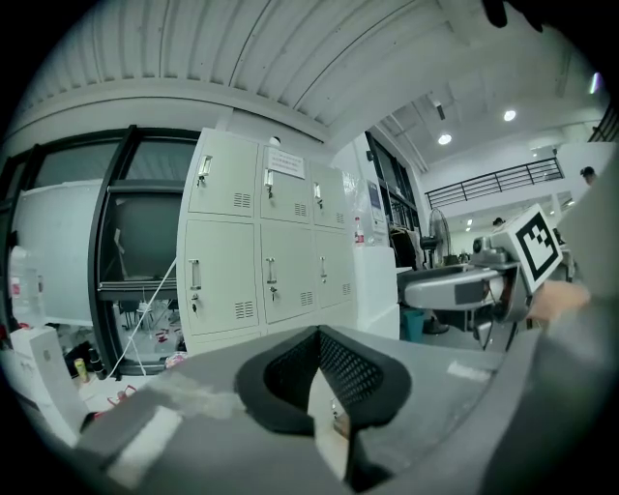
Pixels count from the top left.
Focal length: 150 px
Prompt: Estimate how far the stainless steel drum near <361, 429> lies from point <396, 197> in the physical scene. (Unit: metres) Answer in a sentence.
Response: The camera can't see the stainless steel drum from here.

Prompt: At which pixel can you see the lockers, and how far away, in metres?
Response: <256, 242>, 0.6 m

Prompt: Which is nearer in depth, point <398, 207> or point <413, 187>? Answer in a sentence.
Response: Point <398, 207> is closer.

